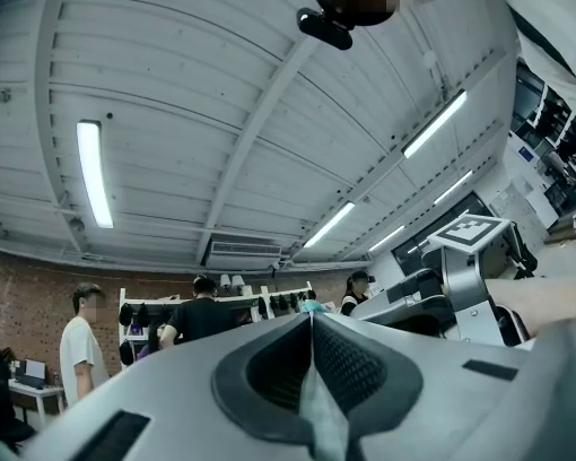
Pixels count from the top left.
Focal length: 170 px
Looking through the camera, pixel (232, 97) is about 1.27 m away.
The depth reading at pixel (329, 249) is 4.47 m.
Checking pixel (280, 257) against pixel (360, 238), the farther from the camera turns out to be pixel (360, 238).
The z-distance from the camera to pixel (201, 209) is 2.26 m.
